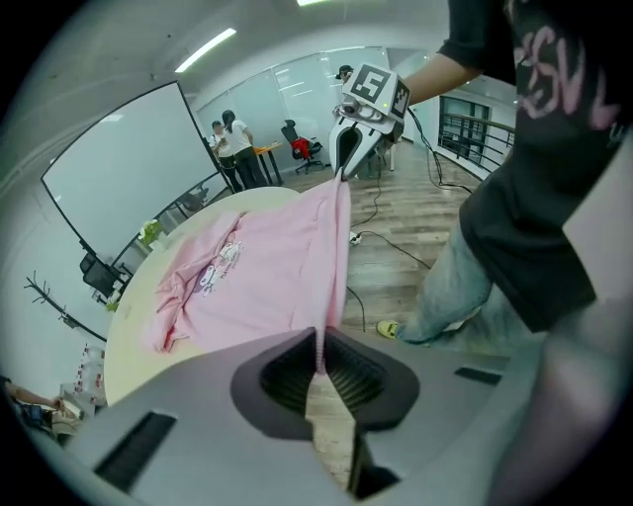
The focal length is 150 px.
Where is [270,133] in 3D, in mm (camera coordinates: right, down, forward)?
(-994, -2706, 2577)

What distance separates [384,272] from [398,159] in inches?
102.81

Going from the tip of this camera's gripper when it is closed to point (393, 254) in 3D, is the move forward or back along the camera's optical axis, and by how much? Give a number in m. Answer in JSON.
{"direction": "forward", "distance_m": 0.976}

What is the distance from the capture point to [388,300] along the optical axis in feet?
2.884

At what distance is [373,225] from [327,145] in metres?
2.470

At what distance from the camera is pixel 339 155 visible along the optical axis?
235 mm

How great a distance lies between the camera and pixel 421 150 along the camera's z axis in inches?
96.89

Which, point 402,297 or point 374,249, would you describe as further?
point 374,249

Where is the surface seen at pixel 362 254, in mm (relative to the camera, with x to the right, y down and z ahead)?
(372, -33, 1168)

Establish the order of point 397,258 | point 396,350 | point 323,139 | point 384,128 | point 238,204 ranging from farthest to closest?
point 323,139 > point 397,258 > point 238,204 > point 384,128 > point 396,350

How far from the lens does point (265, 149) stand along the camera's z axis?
2.069m

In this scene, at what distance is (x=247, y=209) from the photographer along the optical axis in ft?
1.550

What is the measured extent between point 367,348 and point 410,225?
4.834 ft

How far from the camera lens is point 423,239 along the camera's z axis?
42.86 inches

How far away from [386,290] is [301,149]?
282.4 cm

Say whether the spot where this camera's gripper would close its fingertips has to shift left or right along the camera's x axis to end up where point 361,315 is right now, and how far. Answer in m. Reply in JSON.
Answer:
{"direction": "right", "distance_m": 0.273}

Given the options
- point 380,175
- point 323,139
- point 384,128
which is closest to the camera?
point 384,128

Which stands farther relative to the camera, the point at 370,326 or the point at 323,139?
the point at 323,139

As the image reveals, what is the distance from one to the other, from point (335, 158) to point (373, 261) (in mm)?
971

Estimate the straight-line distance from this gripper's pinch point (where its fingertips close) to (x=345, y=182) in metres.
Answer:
0.240

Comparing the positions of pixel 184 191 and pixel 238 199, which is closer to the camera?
pixel 238 199

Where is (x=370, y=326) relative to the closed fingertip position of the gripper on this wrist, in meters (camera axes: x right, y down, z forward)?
(0.314, 0.354, 0.703)

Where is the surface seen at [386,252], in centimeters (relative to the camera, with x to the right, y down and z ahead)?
(55.6, -4.8, 111.8)

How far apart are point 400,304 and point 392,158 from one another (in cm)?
228.5

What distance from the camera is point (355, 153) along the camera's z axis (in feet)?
0.707

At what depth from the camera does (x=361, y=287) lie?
0.995 meters

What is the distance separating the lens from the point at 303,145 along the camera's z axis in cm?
235.1
